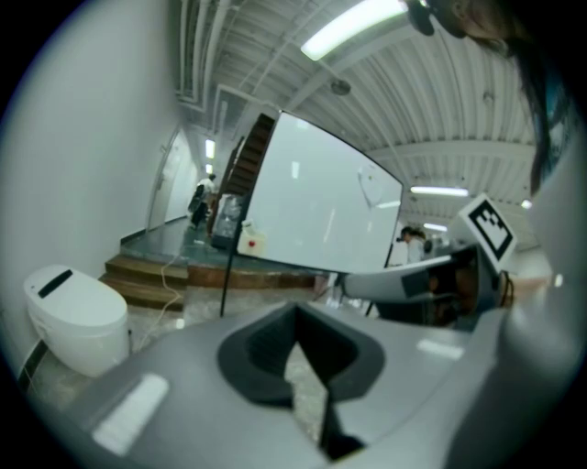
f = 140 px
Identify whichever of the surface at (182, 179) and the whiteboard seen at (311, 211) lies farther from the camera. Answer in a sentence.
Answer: Seen from the camera, of the surface at (182, 179) and the whiteboard seen at (311, 211) the further one is the surface at (182, 179).
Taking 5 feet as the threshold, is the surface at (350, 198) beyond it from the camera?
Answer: no
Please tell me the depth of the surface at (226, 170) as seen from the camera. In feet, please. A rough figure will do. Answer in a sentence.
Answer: The photo places the surface at (226, 170) at a depth of 10 feet.
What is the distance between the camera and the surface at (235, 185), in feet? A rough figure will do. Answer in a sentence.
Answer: From the lens, the surface at (235, 185) is about 10 feet away.
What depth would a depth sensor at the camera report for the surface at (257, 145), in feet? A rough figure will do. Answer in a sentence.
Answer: Seen from the camera, the surface at (257, 145) lies at a depth of 8 feet.
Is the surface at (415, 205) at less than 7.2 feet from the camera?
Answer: no
